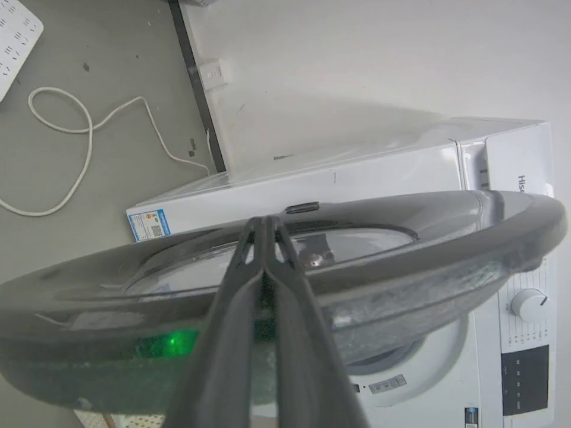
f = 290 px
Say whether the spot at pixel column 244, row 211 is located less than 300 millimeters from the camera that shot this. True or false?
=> false
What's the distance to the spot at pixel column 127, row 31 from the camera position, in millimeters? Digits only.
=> 824
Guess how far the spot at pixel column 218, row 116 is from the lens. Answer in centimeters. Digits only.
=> 119.8
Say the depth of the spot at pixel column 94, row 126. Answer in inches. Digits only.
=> 26.7
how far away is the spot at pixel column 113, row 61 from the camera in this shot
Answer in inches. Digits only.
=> 29.9
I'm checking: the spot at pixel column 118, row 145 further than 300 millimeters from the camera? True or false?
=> true
